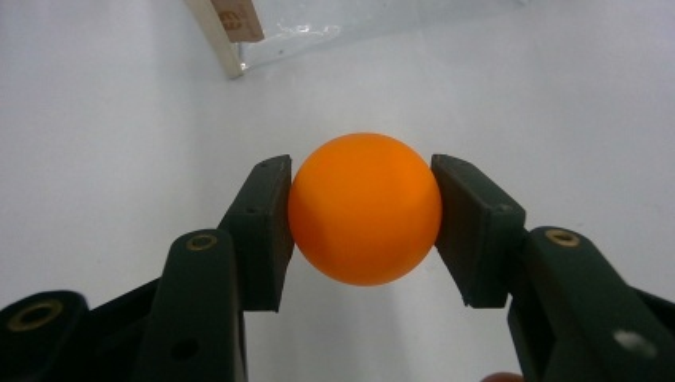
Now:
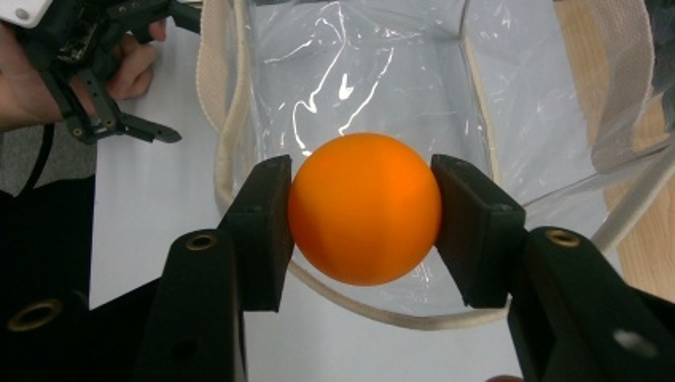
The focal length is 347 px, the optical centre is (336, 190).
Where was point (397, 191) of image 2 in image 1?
moved
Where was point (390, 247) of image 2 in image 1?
moved
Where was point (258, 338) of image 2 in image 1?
hidden
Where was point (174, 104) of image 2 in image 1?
out of view
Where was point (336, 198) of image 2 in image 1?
moved
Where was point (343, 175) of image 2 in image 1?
moved
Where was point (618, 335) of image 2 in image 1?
on the gripper
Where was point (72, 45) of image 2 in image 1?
out of view
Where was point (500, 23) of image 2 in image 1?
out of view
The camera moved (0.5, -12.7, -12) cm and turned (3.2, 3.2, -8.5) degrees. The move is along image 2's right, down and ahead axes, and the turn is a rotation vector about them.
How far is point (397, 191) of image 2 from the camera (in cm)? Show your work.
Same point in image 1: it moved, so can't triangulate
Estimated depth ≈ 9.0 cm
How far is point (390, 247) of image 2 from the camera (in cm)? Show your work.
Same point in image 1: it moved, so can't triangulate
Estimated depth ≈ 8.9 cm
